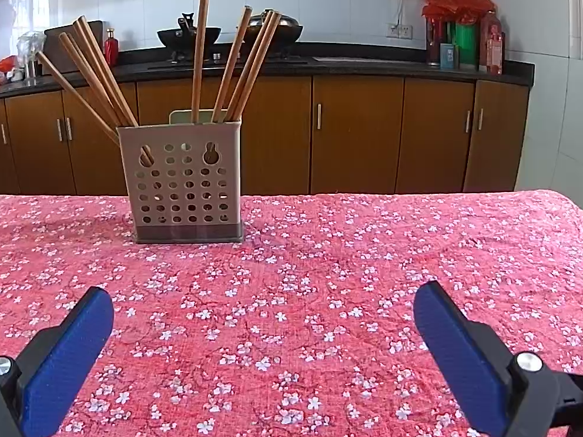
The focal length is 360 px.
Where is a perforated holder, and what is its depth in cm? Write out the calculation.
Location: (184, 197)
Edge pixels: (126, 184), (239, 180)
Span in the image = sqrt((239 - 126)^2 + (184 - 180)^2) = 113 px
True span: about 12.8 cm
Distance from the camera = focal length * true span / span in the image = 360 * 12.8 / 113 = 40.8 cm
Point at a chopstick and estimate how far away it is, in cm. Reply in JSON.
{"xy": [227, 73], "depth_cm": 33.2}
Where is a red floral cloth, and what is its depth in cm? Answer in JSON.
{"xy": [263, 409], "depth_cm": 20.8}
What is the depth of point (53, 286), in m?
0.321
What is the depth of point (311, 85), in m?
1.491
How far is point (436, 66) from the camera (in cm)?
169.1
